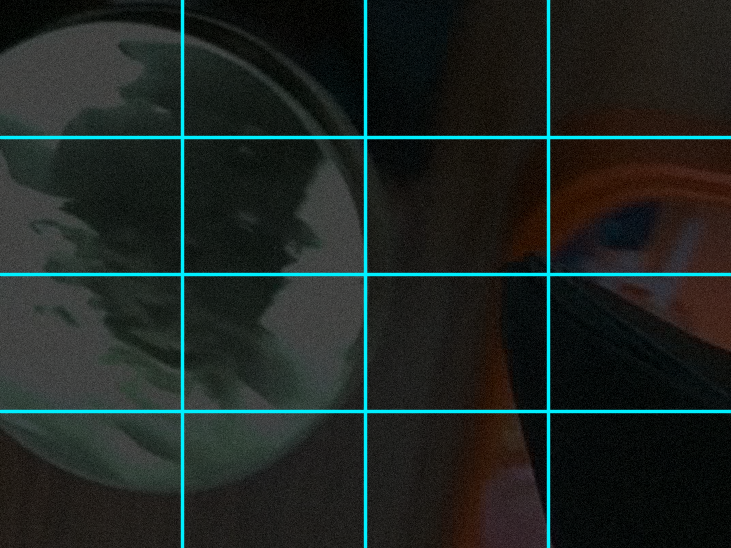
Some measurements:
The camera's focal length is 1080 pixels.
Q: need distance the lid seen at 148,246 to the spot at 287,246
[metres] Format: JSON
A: {"value_m": 0.024}
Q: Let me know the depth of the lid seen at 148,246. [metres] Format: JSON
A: {"value_m": 0.176}
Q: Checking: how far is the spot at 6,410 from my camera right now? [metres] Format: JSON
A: {"value_m": 0.189}
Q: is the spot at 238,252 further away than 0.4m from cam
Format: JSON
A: {"value": false}
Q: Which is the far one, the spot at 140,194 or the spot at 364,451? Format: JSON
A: {"value": "spot at 364,451"}
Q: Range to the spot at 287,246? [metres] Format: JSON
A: {"value_m": 0.173}
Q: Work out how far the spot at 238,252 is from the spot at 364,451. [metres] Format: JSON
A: {"value_m": 0.097}
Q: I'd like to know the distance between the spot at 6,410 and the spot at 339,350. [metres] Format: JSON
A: {"value_m": 0.062}
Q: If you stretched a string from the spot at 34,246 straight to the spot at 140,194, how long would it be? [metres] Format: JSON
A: {"value_m": 0.022}
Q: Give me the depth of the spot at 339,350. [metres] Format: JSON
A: {"value_m": 0.177}
